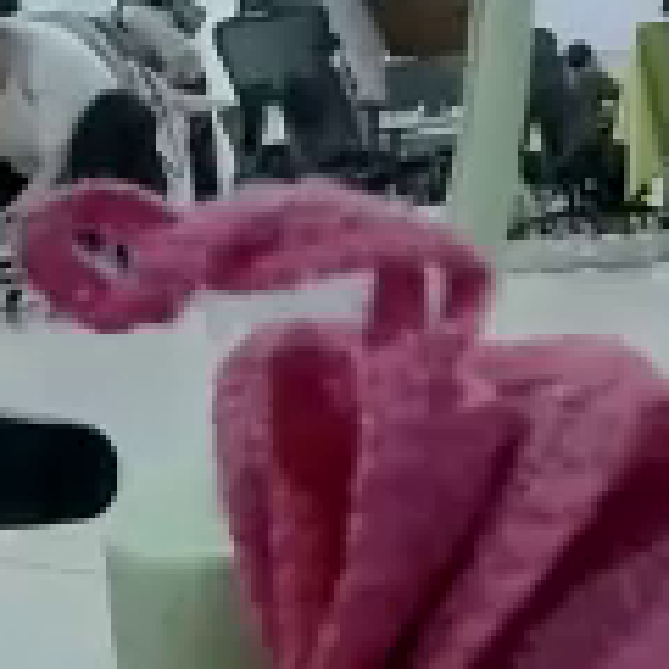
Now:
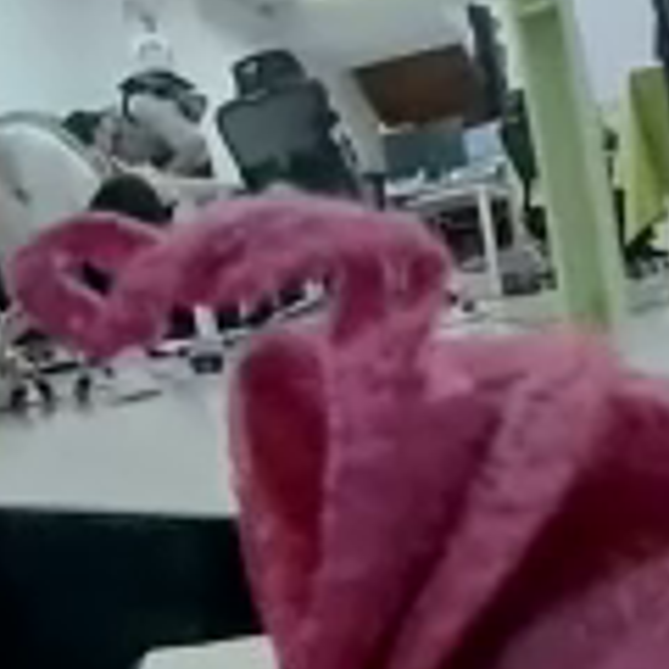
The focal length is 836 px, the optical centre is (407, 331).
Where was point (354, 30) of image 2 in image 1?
out of view
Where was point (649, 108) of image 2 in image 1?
[654, 64]
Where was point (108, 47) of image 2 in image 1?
out of view
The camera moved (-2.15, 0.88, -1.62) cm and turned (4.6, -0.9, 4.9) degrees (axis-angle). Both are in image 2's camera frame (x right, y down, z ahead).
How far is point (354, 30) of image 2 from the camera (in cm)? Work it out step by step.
In image 1: out of view, so can't triangulate
Depth by eye ≈ 648.5 cm
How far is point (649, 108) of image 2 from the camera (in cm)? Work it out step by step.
In image 1: (654, 64)
Lens distortion: too large to triangulate
Depth by eye ≈ 261.0 cm
